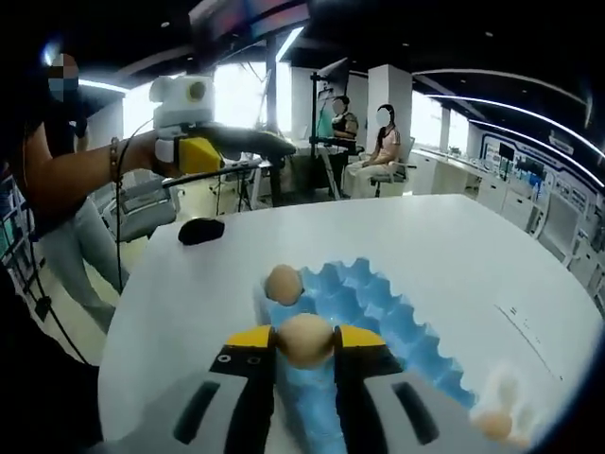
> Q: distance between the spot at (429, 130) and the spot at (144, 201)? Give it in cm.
647
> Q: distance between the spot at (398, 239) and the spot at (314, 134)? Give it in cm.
143
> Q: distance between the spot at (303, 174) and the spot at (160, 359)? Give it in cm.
208
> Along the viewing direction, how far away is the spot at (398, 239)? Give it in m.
0.36
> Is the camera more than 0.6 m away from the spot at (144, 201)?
yes
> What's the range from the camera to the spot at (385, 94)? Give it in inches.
121
